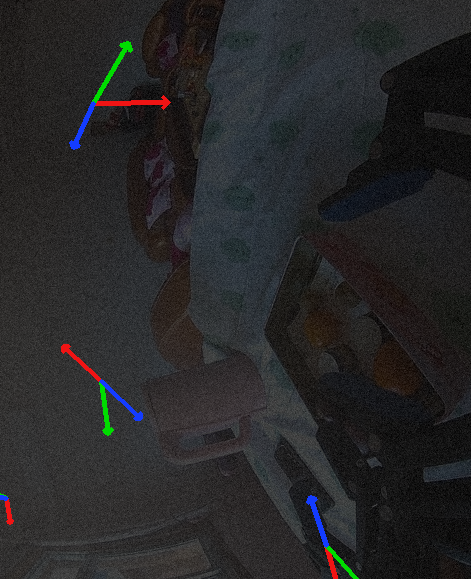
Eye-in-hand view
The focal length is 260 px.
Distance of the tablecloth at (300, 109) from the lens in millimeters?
~258 millimeters
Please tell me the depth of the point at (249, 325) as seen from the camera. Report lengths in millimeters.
~453 millimeters
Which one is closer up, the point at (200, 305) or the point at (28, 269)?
The point at (200, 305)
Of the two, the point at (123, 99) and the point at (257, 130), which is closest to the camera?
The point at (257, 130)
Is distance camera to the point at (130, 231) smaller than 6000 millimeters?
Yes
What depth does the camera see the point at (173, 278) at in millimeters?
~1390 millimeters
